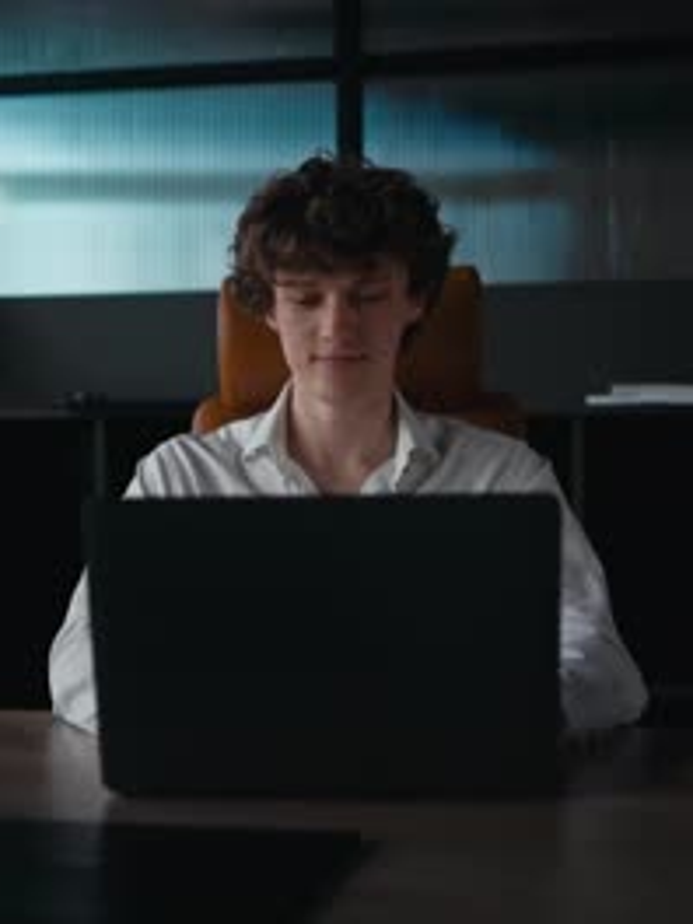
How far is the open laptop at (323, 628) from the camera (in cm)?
100.3
